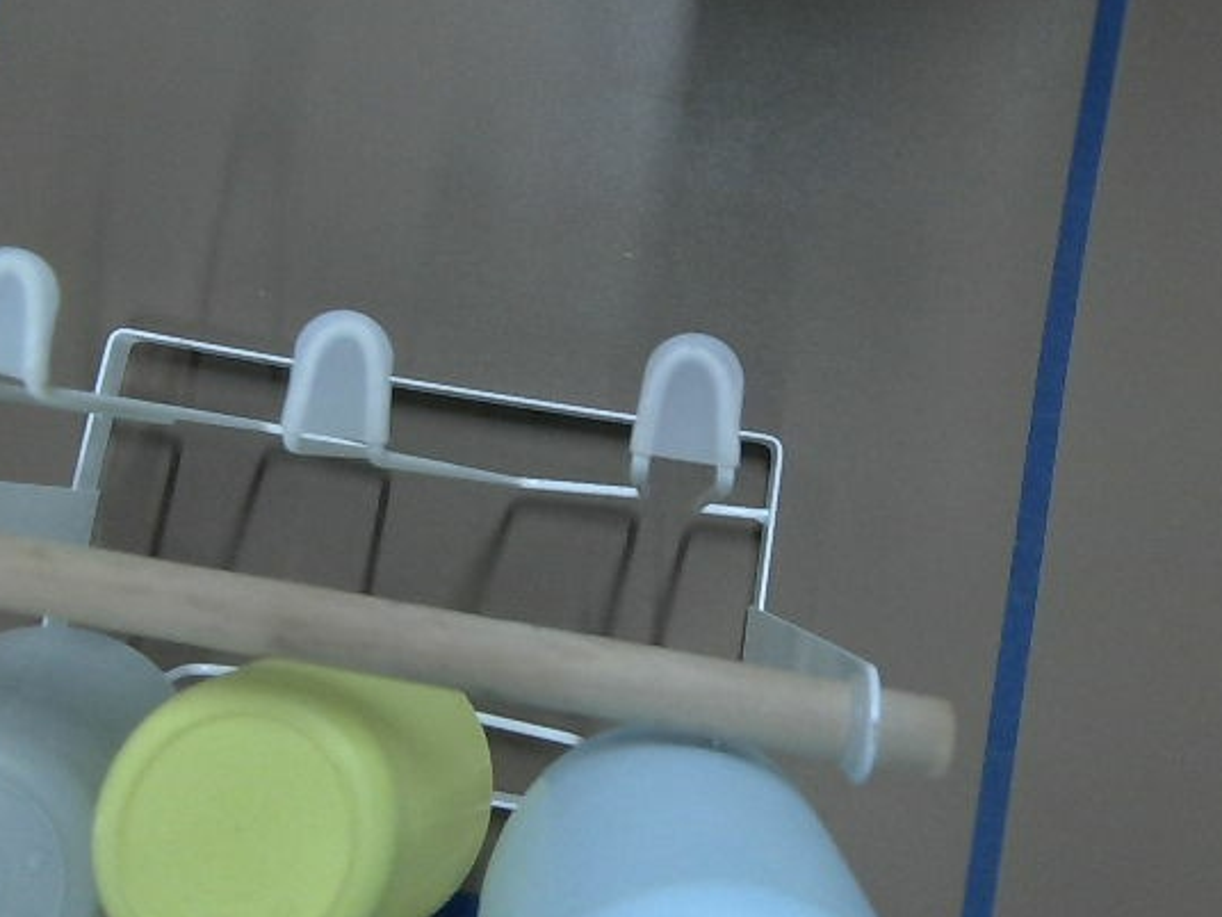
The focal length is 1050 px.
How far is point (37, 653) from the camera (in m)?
0.251
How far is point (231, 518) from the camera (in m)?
0.355
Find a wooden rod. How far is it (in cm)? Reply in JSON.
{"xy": [115, 591], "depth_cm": 18.2}
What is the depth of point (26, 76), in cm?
37.8
